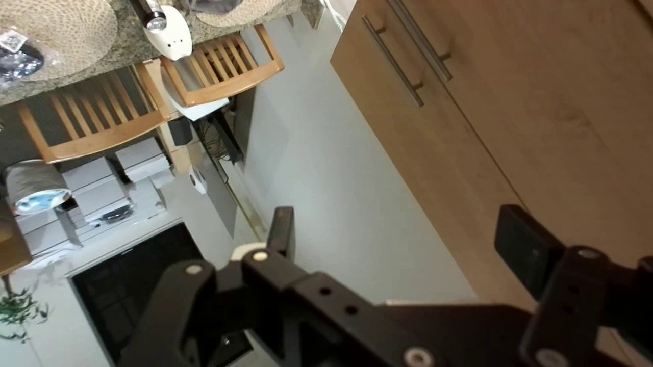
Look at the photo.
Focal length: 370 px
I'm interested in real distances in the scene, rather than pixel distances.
The segment joining the point at <243, 218> and the point at <224, 19> has a length of 3.19 m.
Of the point at <185, 294> and the point at <243, 218>, the lower depth value goes to the point at <185, 294>.
In camera coordinates, the point at <368, 229> has a depth of 2.04 m.
Along the camera's viewing axis, the point at <148, 244> is 4.24 m out.
Measured from the camera, the point at <399, 221> is 1.71 m away.
The point at <591, 16> and the point at <224, 19> differ in depth, and the closer of them is the point at <591, 16>.
